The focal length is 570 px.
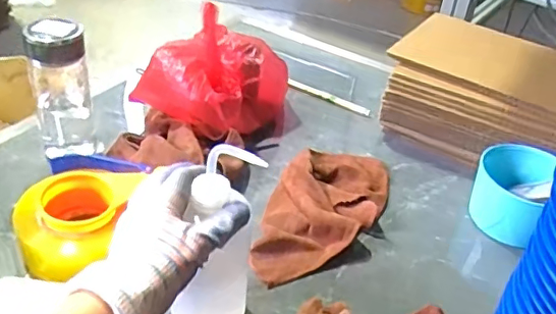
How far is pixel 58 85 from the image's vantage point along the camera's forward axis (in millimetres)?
677

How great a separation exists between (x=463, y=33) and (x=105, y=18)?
1568mm

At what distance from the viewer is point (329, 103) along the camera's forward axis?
90.4 cm

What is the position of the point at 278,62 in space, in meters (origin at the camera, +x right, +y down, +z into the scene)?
(0.001, -0.135, 0.812)

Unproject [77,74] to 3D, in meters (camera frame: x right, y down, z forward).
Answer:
(-0.239, -0.098, 0.677)

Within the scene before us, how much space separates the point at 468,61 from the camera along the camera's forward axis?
2.571 ft

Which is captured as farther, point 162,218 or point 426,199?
point 426,199

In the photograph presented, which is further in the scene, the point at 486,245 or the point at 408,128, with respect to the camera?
the point at 408,128

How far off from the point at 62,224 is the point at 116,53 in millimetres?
1440

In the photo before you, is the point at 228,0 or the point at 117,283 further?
the point at 228,0

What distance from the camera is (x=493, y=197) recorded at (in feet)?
2.226

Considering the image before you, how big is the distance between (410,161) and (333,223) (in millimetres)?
210

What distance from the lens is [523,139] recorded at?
72.1 centimetres

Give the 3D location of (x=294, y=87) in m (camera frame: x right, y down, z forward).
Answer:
(0.027, -0.113, 0.916)

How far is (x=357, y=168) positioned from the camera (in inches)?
29.17

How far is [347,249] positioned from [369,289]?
53 millimetres

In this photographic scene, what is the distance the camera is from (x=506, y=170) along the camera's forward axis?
69.3 cm

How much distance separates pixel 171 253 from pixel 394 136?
0.510m

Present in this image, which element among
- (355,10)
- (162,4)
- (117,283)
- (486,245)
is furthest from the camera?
(355,10)

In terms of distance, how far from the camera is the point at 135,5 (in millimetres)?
2203

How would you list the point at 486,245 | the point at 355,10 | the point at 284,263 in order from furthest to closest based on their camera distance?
the point at 355,10 > the point at 486,245 > the point at 284,263

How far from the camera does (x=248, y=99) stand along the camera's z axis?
810 mm

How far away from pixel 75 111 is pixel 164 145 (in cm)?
11.6
